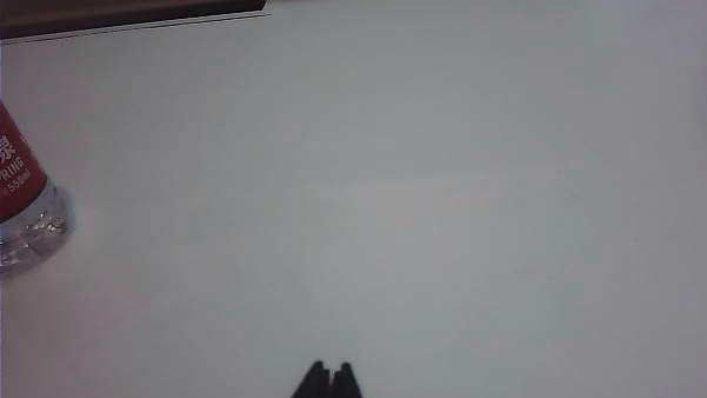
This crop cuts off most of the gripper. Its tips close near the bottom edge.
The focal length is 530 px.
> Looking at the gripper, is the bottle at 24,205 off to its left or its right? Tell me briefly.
Left, that's it.
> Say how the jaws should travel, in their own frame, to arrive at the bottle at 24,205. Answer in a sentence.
The gripper should go 8.0 inches to the left, 3.7 inches down and 7.5 inches forward.
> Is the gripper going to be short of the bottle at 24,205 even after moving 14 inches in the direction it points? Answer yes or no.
no
